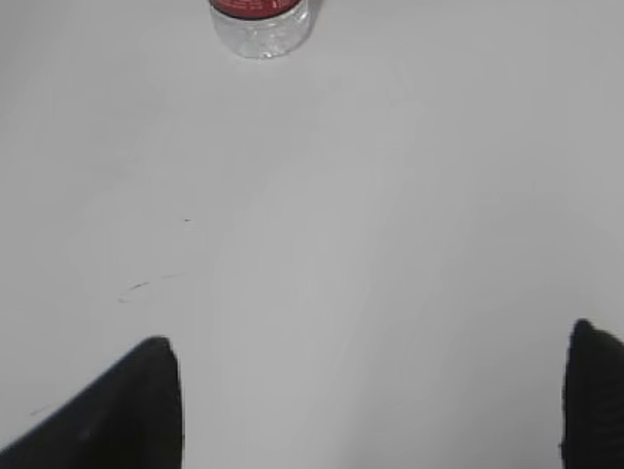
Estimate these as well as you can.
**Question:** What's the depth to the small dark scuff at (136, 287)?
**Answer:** 0.388 m

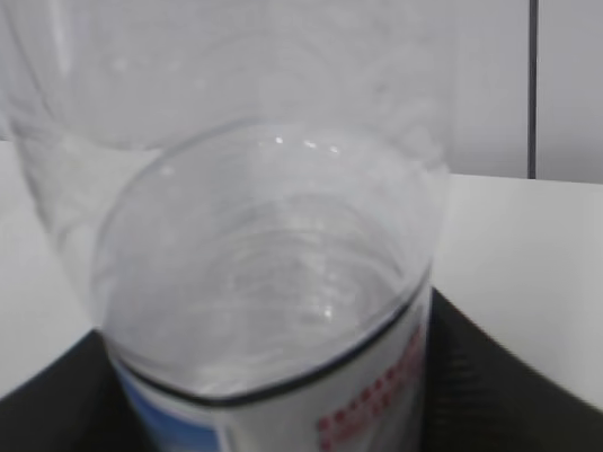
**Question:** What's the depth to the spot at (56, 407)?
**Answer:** 0.072 m

